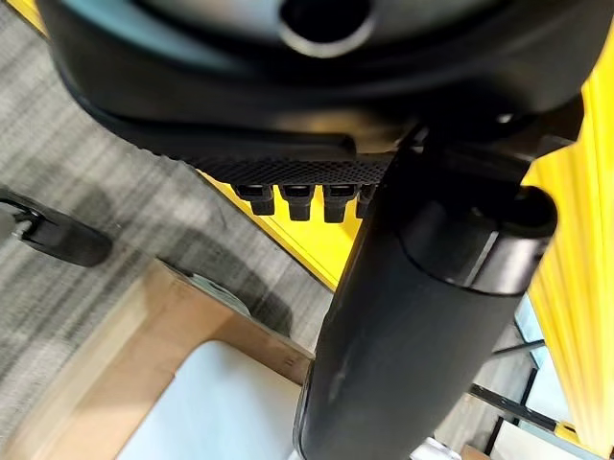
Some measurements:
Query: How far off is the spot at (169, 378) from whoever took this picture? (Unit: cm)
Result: 44.7 centimetres.
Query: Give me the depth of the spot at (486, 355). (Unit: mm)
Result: 73 millimetres.
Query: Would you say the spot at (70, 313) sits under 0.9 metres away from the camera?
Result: Yes.
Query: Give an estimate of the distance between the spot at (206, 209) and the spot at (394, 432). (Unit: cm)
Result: 60.8 centimetres.
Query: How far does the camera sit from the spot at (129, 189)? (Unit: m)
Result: 0.538 metres.
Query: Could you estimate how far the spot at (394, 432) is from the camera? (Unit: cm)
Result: 8.3 centimetres.
